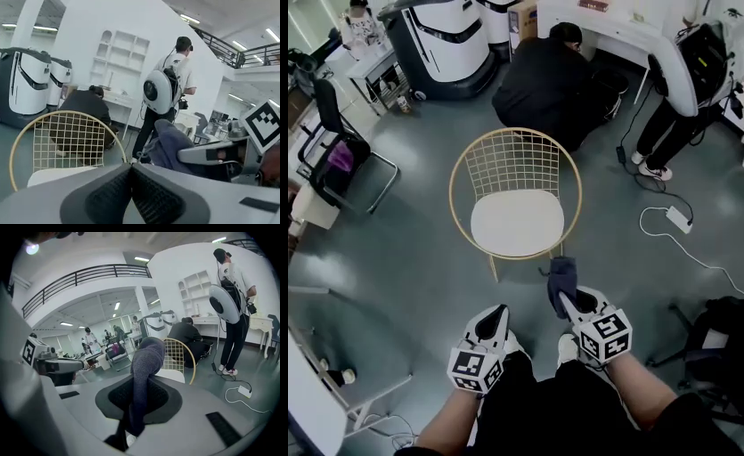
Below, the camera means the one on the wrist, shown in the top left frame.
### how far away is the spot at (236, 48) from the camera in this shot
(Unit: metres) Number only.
3.93

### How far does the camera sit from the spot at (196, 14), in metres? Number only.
5.22

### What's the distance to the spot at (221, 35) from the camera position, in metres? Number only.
5.25

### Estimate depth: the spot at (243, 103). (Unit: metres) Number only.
6.29

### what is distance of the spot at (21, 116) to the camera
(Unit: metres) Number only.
1.18

